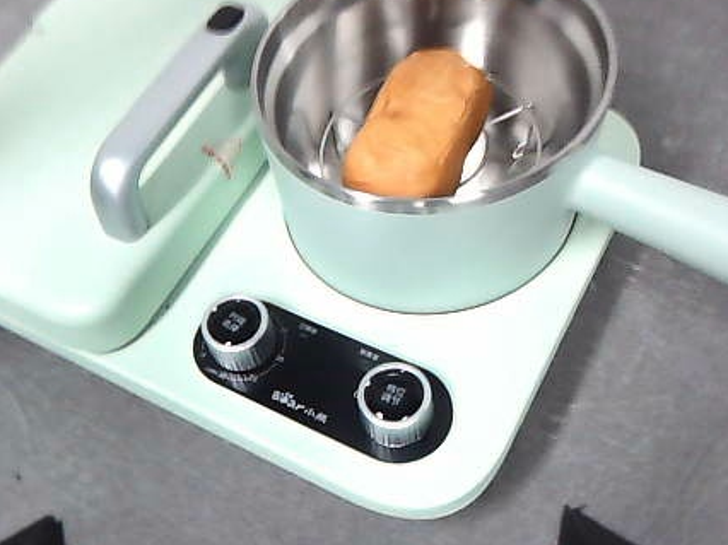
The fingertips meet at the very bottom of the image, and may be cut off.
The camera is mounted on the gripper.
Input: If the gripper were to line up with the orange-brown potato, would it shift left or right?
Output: Right.
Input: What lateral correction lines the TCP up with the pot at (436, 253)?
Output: Right by 54mm.
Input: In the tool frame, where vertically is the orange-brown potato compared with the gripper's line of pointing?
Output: Up by 47mm.
